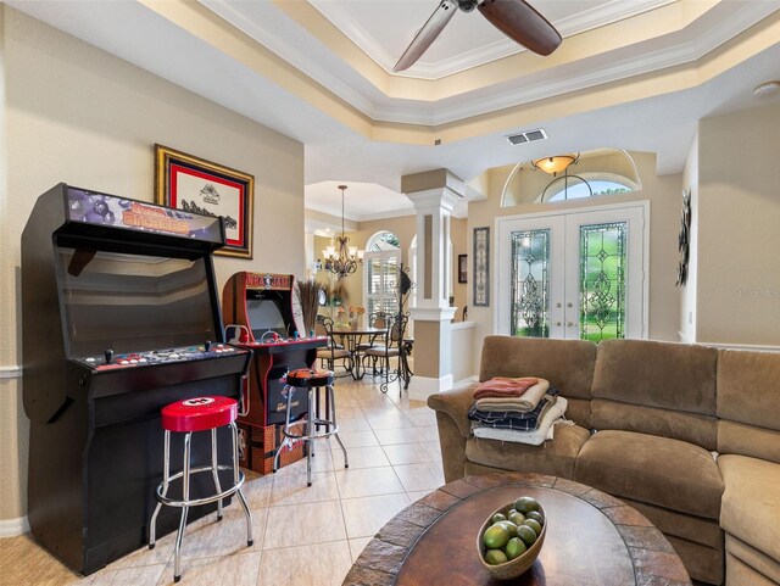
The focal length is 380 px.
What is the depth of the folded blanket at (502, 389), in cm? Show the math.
Edge pixels: (476, 387), (537, 383)
Physical size ≈ 37.4 cm
Size in pixels = √((537 - 476)² + (387 - 383)²) = 61 px
Distance = focal length · physical size / size in pixels = 380 · 37.4 / 61 = 233.0 cm
